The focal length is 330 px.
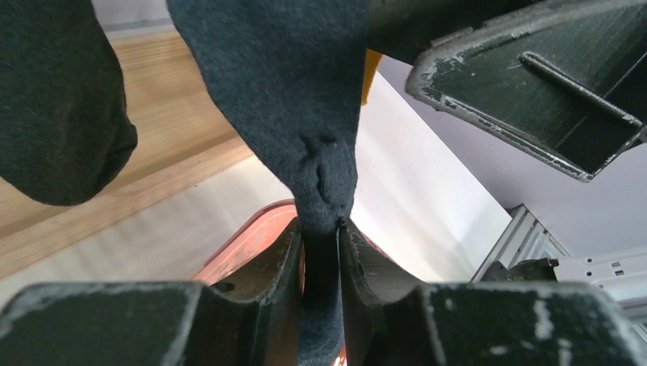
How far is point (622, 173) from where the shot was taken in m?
0.61

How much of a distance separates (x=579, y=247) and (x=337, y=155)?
0.84 meters

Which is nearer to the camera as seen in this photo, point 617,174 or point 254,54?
point 254,54

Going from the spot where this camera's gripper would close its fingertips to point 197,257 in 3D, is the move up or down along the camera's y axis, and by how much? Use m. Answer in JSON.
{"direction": "down", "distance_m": 0.076}

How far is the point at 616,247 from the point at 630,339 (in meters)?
0.87

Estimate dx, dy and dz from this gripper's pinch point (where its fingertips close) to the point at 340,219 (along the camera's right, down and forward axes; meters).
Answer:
(0.008, -0.004, -0.017)

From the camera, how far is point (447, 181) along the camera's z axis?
70.1 cm

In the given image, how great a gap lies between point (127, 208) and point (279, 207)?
0.700 ft

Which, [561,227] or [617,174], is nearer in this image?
[617,174]

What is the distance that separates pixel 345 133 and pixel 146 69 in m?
0.53

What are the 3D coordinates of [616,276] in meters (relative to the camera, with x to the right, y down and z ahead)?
(0.355, 0.112, 0.395)

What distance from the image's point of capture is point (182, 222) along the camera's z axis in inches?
17.08

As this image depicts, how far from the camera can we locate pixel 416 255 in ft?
1.85

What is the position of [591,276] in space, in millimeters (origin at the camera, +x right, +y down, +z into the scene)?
(341, 118, 415)

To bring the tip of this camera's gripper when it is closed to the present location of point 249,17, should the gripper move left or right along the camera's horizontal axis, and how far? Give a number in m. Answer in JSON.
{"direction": "left", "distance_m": 0.024}

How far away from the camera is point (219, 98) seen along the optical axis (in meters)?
0.12

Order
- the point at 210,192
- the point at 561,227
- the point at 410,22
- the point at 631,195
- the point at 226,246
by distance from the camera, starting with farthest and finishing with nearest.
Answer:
the point at 561,227 > the point at 631,195 > the point at 210,192 > the point at 226,246 > the point at 410,22

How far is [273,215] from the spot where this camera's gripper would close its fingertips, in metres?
0.15

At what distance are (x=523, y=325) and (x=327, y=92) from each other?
0.10 meters

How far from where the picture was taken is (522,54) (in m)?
0.10

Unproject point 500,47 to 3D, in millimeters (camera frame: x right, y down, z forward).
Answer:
(51, -40, 94)

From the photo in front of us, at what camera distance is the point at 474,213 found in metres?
0.68

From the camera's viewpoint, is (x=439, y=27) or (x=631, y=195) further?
(x=631, y=195)

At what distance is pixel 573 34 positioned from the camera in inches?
3.79

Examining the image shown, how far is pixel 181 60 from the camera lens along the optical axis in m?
0.56

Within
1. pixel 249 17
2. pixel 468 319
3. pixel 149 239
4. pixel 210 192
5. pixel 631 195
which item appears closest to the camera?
pixel 468 319

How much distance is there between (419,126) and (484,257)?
1.044ft
